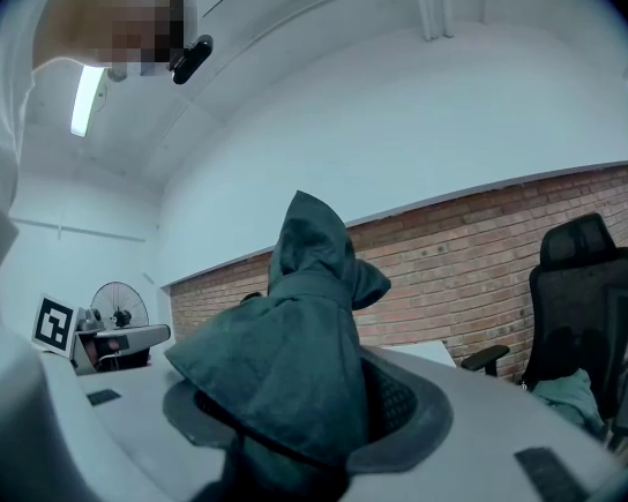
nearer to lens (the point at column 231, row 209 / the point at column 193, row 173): the point at column 231, row 209
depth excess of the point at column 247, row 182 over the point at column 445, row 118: 2 feet
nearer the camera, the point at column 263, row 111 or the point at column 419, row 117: the point at column 419, row 117
